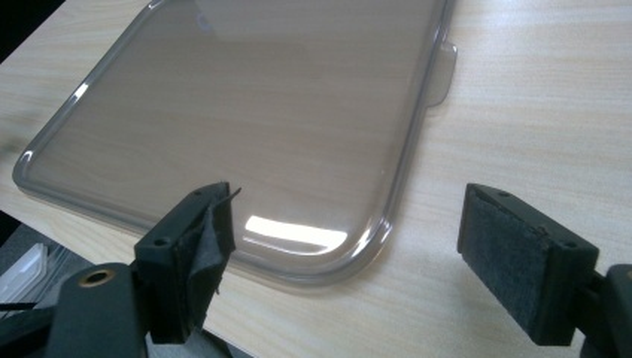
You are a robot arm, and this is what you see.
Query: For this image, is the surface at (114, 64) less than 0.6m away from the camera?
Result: Yes.
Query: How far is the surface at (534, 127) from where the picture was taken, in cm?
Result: 13.9cm.
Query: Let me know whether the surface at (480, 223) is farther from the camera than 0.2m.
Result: No.
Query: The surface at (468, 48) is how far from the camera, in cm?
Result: Estimated at 17.1cm.
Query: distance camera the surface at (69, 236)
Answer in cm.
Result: I'd estimate 22.3cm.
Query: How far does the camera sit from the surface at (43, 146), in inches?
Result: Its depth is about 11.5in.
